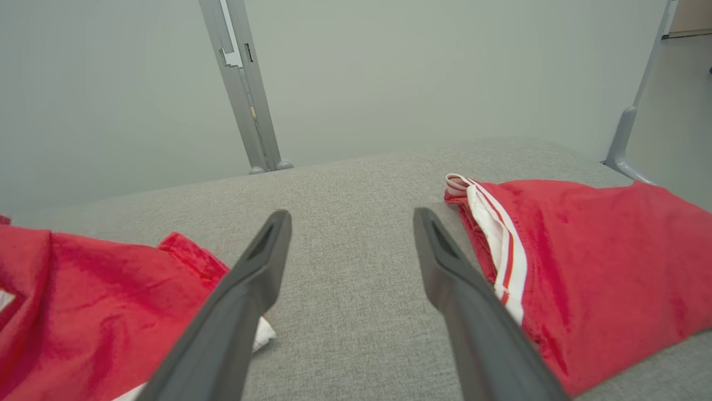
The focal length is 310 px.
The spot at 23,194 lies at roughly 0.655 m from the camera.
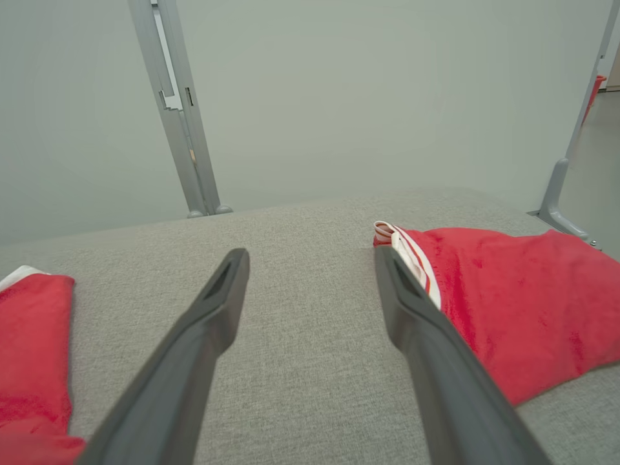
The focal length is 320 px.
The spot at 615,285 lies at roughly 0.236 m from the camera.
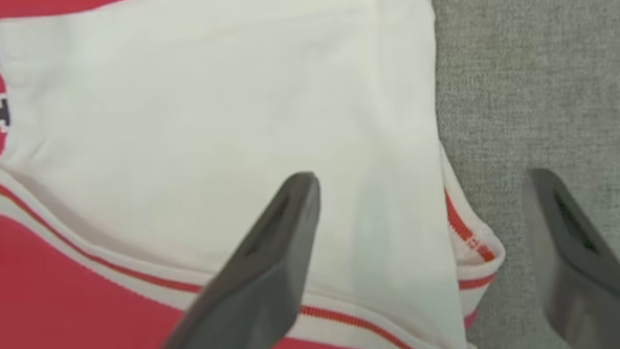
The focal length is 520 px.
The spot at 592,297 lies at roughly 0.073 m from the camera.
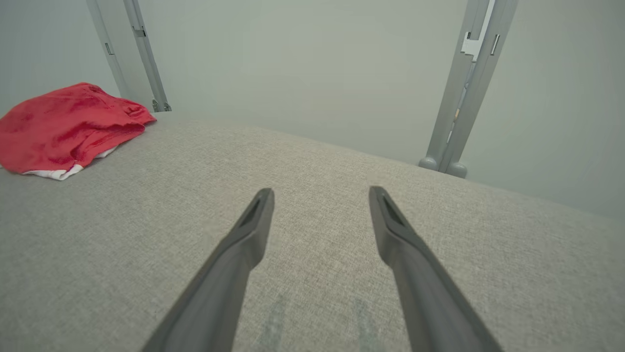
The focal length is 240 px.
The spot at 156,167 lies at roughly 0.278 m from the camera.
